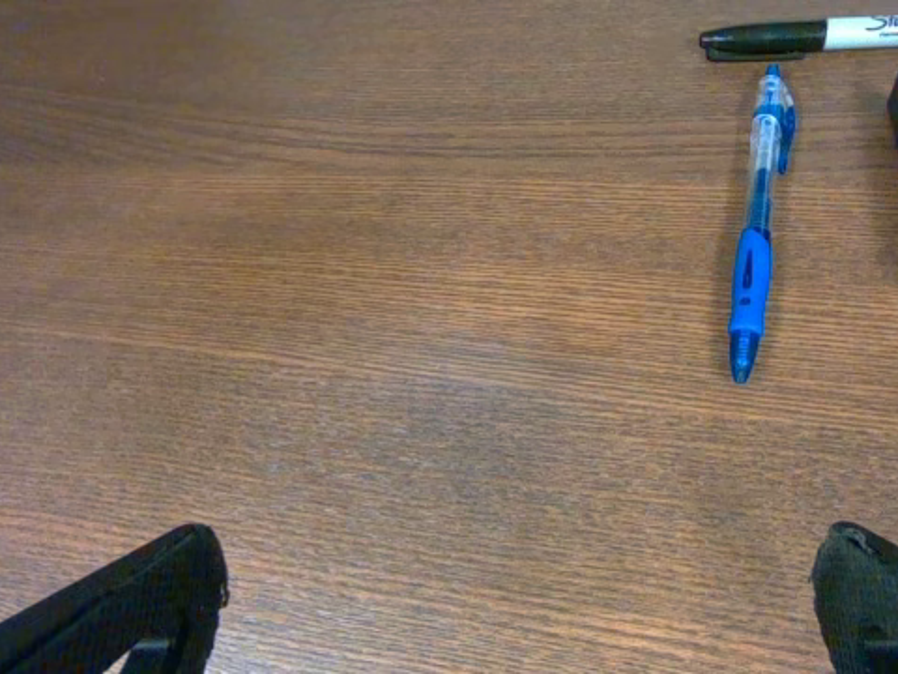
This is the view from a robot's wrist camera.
[INFO] TCP delta to the marker at column 764, row 40: 10.1 centimetres to the right, 7.3 centimetres up, 21.6 centimetres forward
[INFO] fingertips to the blue pen at column 773, row 128 along approach axis: 17.4 centimetres
[INFO] gripper line to the blue pen at column 773, row 128, vertical (wrist cam): 4.3 centimetres up
[INFO] the blue pen at column 773, row 128 lateral side: Right
